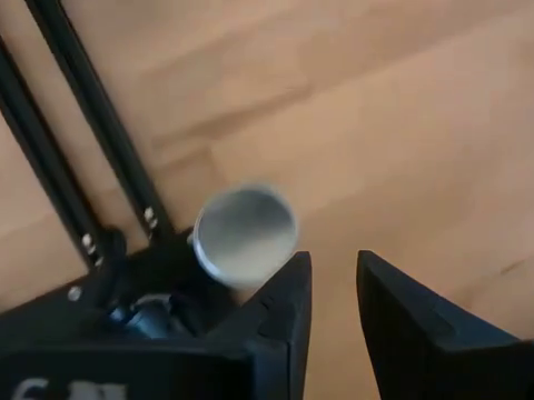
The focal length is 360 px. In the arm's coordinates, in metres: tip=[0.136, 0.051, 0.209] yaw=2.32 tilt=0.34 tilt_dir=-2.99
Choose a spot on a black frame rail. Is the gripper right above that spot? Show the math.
Black frame rail: at (141, 192)
Spot straight below the gripper: (261, 208)
Offset right in the picture ≈ -0.101 m
Offset up in the picture ≈ 0.016 m
Picture right, in the arm's axes = (cos(yaw), sin(yaw)) = (cos(2.32), sin(2.32)) = (-0.681, 0.732)
Picture up, in the arm's axes = (-sin(yaw), cos(yaw)) = (-0.732, -0.681)
Move = offset right * picture right + offset up * picture up = -0.101 * (-0.681, 0.732) + 0.016 * (-0.732, -0.681) = (0.057, -0.085) m
Goal = tip + move = (0.136, 0.051) + (0.057, -0.085) = (0.193, -0.034) m
Distance to move = sqrt(0.057^2 + (-0.085)^2) = 0.102 m
Lined up (within 0.02 m)? 0.102 >= 0.02, so no
